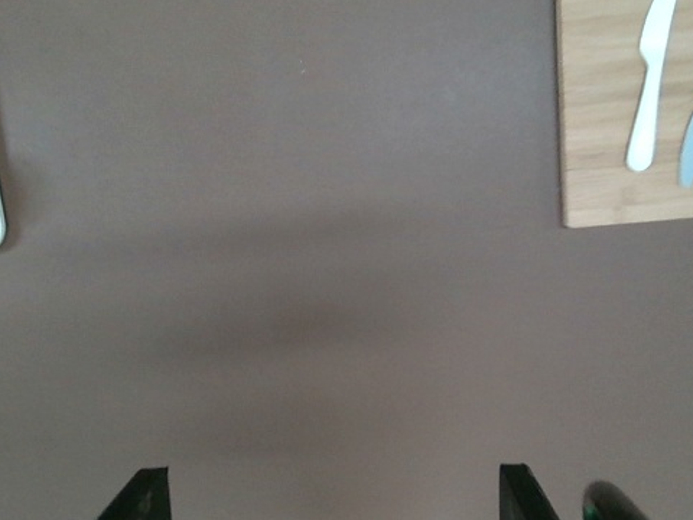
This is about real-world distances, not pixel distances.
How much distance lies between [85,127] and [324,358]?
13.10 inches

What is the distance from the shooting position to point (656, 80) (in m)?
0.495

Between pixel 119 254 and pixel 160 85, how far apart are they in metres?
0.176

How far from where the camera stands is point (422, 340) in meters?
0.576

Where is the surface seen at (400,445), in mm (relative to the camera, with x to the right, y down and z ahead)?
(59, 202, 600)

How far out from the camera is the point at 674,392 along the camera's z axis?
0.562 meters

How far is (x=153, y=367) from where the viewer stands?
1.994 feet

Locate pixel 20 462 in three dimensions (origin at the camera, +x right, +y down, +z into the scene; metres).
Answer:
(-0.372, 0.232, 0.645)

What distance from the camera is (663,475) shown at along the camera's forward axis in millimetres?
581

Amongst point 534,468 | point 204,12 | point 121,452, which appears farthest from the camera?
point 121,452

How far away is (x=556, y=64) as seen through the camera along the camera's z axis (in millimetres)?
512

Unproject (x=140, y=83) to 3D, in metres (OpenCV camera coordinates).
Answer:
(-0.199, -0.171, 0.550)

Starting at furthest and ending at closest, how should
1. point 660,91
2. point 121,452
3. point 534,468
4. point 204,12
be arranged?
point 121,452
point 534,468
point 204,12
point 660,91

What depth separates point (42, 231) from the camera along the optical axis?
58.9 cm

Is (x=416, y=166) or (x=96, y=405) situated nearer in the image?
(x=416, y=166)

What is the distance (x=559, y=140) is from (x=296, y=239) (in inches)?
10.73

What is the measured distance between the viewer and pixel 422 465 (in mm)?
603

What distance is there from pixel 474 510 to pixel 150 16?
609 millimetres

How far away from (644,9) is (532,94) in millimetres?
118

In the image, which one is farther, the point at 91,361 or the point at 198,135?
the point at 91,361

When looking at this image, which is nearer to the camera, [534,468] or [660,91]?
[660,91]

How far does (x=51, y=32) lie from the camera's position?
54.9 centimetres

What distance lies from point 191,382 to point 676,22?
1.931ft
